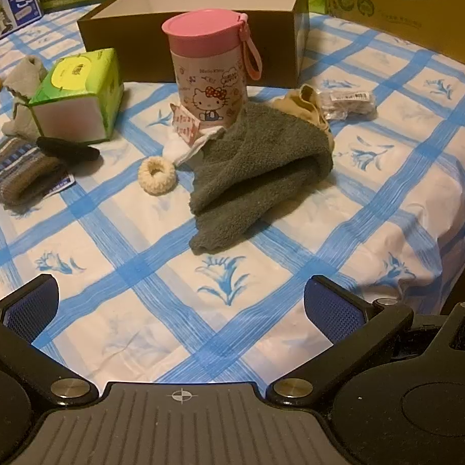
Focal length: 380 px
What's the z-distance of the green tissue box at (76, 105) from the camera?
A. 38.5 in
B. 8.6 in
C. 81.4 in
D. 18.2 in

D

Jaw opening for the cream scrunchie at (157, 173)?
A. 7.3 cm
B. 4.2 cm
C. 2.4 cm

B

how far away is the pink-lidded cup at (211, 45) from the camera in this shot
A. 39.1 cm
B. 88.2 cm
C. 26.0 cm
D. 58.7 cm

A

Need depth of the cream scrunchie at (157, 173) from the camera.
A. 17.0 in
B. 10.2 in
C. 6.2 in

A

